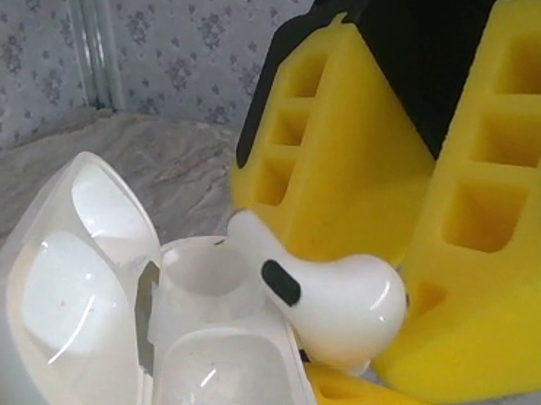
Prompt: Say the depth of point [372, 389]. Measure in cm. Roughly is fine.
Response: Roughly 8 centimetres.

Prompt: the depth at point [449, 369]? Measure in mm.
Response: Roughly 86 millimetres.

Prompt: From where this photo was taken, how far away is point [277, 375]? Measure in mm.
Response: Roughly 69 millimetres.

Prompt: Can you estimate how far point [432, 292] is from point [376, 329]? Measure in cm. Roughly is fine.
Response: Roughly 1 centimetre.

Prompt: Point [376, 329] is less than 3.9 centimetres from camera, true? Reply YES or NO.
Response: NO.

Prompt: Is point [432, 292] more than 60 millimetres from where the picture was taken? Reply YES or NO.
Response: YES.

